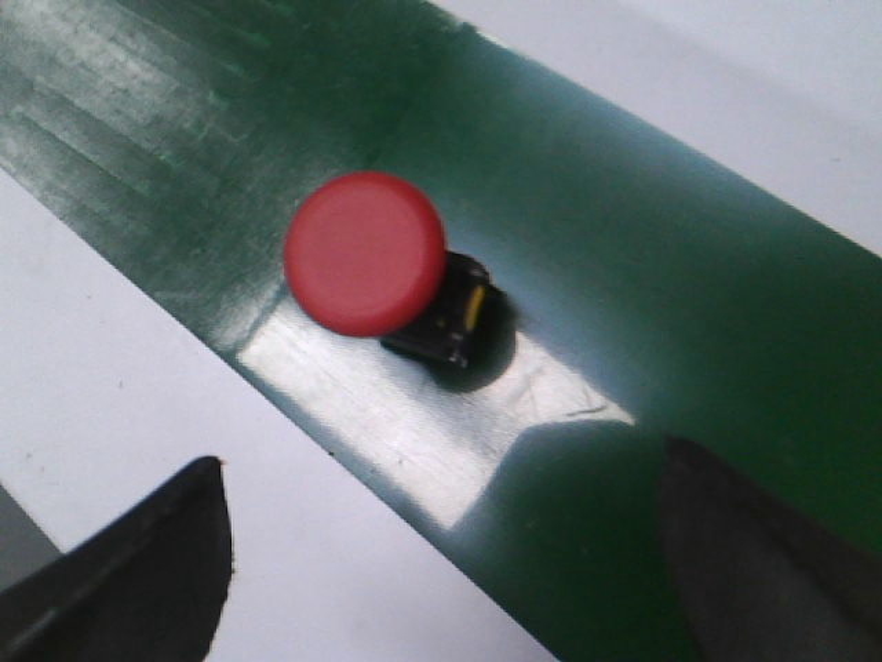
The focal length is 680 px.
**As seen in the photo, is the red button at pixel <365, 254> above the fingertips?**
yes

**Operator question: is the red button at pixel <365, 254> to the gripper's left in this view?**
yes

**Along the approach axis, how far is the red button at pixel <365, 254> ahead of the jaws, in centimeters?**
1.4

